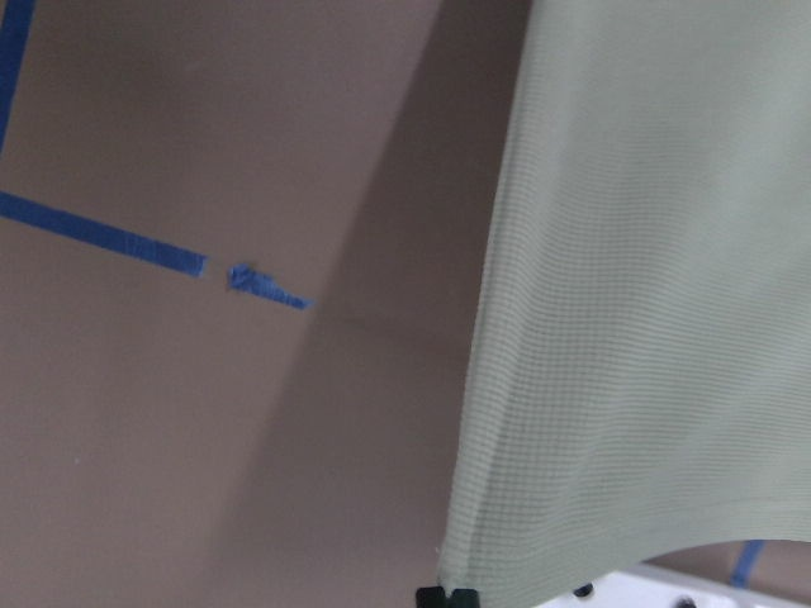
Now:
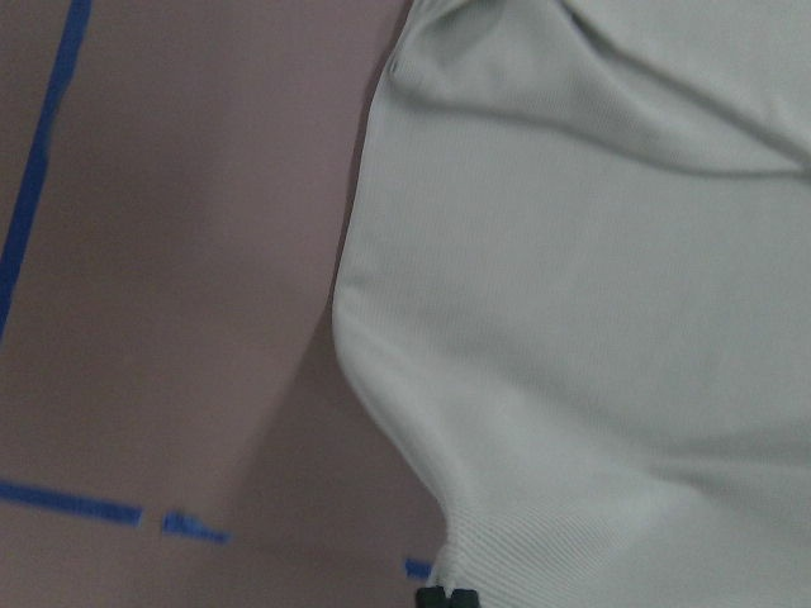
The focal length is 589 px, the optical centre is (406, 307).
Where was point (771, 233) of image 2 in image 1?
out of view
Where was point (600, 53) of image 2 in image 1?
out of view
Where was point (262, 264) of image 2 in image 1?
out of view
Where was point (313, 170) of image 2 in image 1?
out of view
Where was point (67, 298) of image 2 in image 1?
out of view
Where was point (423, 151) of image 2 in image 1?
out of view
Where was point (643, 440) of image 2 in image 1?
out of view
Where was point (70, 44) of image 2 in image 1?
out of view
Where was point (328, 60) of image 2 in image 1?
out of view
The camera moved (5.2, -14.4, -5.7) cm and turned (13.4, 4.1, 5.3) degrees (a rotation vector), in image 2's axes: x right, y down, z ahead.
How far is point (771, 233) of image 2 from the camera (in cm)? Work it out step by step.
In image 1: out of view, so can't triangulate
Depth ~ 36.6 cm
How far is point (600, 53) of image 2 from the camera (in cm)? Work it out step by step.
In image 1: out of view, so can't triangulate
Depth ~ 35.1 cm
